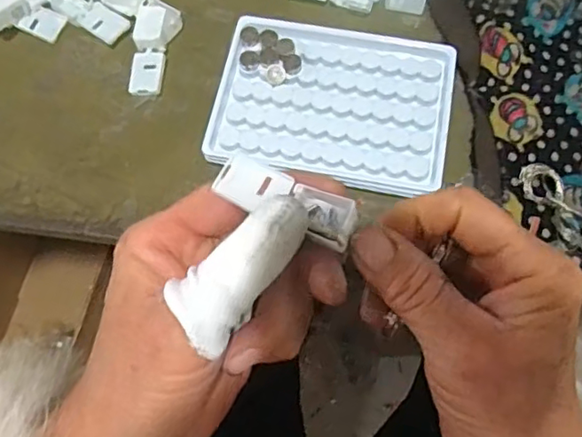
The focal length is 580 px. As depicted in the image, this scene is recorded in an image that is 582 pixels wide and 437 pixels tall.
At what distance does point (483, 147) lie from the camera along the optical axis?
326mm

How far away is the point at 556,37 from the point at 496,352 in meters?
0.24

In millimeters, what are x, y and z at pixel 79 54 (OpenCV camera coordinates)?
(-131, -101, 364)

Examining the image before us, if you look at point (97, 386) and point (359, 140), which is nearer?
point (97, 386)

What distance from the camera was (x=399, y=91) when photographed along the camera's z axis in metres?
0.33

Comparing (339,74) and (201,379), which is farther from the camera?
(339,74)

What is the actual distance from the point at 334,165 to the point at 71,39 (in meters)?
0.19

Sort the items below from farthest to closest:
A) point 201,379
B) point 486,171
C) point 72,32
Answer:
1. point 72,32
2. point 486,171
3. point 201,379

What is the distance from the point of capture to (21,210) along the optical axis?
1.088ft

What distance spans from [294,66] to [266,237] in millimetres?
158

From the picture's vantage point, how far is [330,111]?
329 mm

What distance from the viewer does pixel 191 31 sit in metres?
0.37

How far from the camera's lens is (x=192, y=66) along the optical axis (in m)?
0.36

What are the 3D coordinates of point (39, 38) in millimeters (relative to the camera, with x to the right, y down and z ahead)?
(-157, -113, 369)

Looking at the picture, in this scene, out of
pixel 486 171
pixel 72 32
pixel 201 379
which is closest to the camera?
pixel 201 379

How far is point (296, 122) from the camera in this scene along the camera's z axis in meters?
0.33

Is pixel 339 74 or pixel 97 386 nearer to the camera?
pixel 97 386

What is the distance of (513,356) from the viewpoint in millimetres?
196

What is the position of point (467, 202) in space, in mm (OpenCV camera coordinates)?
(67, -6, 218)

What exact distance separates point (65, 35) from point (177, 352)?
25.5 centimetres

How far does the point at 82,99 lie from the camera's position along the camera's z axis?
1.158 ft

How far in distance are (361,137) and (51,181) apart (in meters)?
0.18

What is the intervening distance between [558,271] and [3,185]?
0.29 meters
